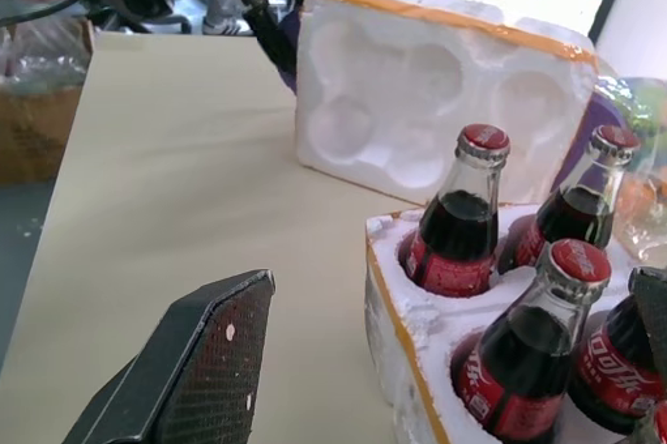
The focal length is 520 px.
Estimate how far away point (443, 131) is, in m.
0.456
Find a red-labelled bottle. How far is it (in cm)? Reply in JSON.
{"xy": [450, 259], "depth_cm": 29.2}
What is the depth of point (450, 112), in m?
0.444
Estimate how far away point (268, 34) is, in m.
0.477
